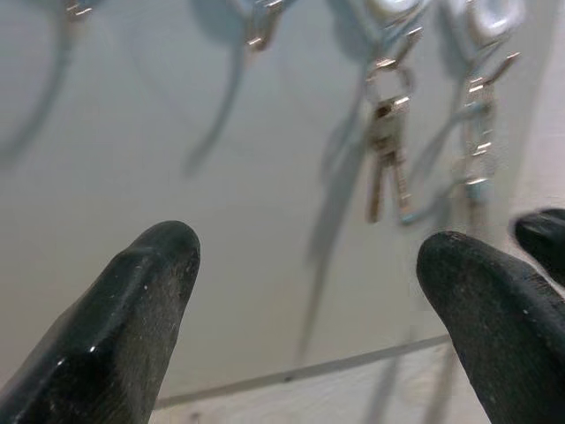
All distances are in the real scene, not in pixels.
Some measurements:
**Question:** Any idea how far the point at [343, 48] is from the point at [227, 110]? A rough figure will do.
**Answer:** 6 cm

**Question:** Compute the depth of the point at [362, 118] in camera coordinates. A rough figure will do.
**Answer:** 17 cm

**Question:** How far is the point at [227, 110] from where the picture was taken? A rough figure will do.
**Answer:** 15 cm

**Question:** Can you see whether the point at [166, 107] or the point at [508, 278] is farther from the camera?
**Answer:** the point at [166, 107]

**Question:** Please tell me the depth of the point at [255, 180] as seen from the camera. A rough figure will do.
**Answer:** 16 cm

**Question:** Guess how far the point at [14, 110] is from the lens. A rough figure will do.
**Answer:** 13 cm

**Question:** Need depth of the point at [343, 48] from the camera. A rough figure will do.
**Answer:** 16 cm

